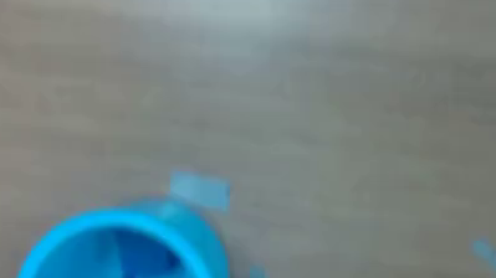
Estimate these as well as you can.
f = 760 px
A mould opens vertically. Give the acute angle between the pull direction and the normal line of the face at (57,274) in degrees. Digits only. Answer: 84
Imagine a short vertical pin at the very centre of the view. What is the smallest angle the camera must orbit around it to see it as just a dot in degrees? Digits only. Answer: 12
